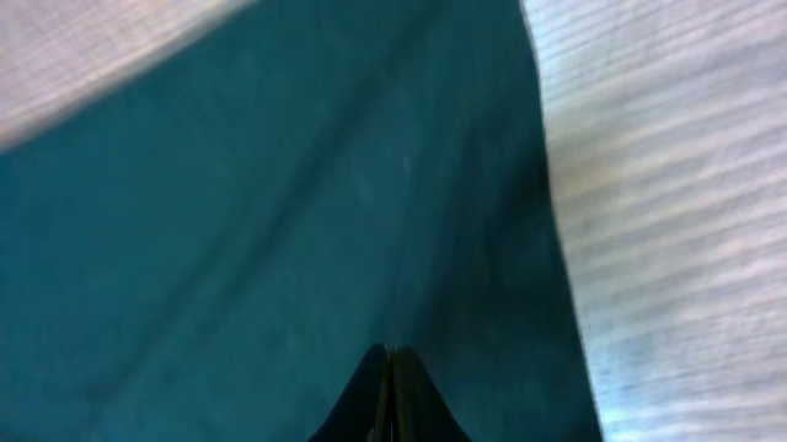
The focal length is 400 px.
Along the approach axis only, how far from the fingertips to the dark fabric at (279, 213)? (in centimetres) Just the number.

9.3

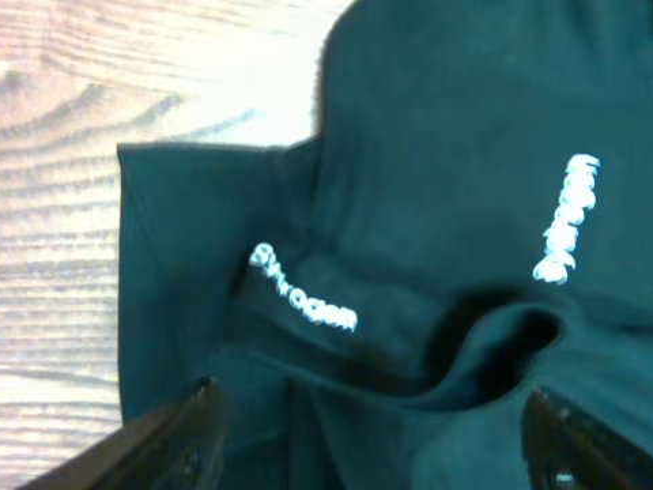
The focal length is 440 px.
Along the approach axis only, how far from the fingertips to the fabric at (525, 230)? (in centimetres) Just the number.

12.3

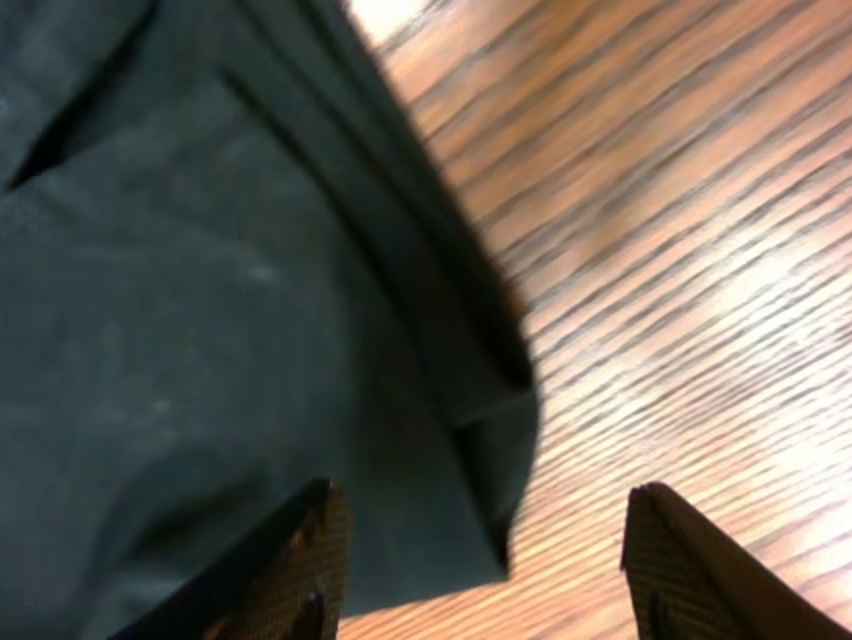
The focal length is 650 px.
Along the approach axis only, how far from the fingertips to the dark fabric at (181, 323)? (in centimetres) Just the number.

4.3

